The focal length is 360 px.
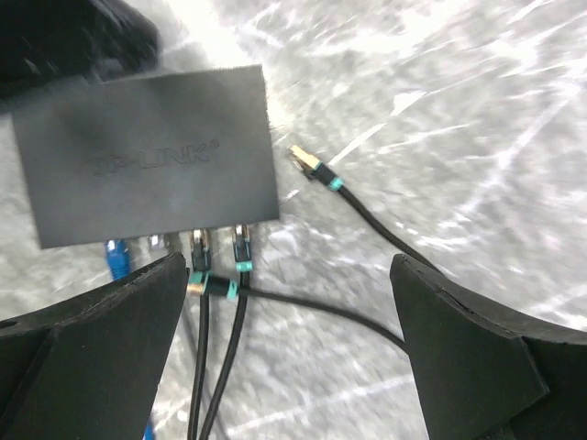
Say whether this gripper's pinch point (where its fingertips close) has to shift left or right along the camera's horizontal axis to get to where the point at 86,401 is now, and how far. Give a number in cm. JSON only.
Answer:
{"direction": "left", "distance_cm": 4.4}

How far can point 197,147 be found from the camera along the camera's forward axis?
0.751 ft

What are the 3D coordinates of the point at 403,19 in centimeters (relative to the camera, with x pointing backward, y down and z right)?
(-25.0, -13.9, 7.2)

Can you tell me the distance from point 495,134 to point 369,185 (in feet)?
0.335

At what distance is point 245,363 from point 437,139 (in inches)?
8.82

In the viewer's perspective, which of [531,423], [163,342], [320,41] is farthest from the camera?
[320,41]

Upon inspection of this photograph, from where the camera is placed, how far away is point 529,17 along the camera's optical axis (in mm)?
255

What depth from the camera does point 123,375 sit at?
9.8 cm

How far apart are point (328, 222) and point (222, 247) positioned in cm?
8.0

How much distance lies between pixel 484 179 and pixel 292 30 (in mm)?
177

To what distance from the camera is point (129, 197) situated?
0.759 ft

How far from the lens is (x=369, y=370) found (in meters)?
0.289

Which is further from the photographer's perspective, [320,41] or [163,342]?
[320,41]

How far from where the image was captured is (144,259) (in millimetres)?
264

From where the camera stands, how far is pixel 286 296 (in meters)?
0.272

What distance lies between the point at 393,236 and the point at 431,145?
0.237 feet

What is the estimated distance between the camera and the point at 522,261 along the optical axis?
0.283 meters

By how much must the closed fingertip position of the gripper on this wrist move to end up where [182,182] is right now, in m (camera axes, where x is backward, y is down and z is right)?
(-0.083, -0.041, -0.070)

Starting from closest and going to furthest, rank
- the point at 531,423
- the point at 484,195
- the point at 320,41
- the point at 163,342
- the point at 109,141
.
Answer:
1. the point at 531,423
2. the point at 163,342
3. the point at 109,141
4. the point at 320,41
5. the point at 484,195

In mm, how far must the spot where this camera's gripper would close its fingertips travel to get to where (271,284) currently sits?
129

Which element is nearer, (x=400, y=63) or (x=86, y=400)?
(x=86, y=400)

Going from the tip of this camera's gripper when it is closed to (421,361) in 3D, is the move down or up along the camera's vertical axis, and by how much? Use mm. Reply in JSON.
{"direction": "down", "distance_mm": 27}

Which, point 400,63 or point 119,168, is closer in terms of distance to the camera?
point 119,168

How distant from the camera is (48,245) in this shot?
9.18 inches

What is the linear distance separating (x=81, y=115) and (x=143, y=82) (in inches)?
1.73

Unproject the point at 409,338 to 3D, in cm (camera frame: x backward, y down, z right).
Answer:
(-12.7, 4.2, 3.8)

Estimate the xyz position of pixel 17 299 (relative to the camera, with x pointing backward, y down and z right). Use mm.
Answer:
(-262, 60, -208)
